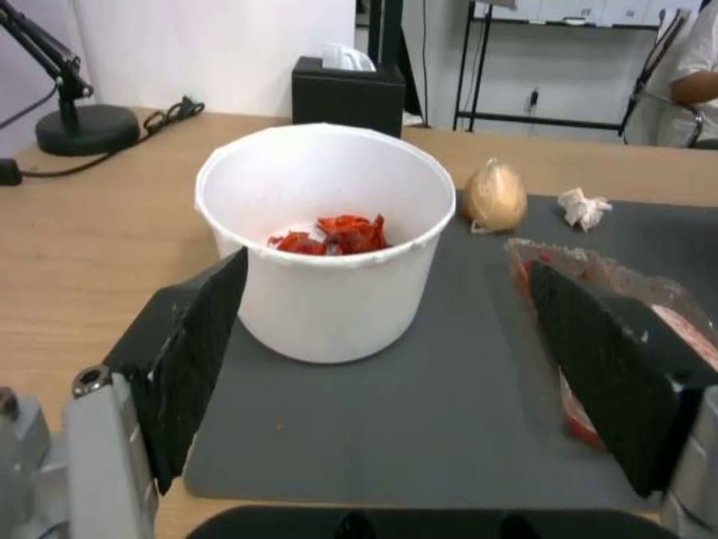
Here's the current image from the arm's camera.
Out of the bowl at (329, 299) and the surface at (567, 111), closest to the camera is the bowl at (329, 299).
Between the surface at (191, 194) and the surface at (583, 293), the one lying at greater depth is the surface at (191, 194).
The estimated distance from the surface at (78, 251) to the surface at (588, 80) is three hundred fifty-three centimetres.
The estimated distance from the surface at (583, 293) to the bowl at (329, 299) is eighteen centimetres.
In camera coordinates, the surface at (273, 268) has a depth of twenty-four centimetres.
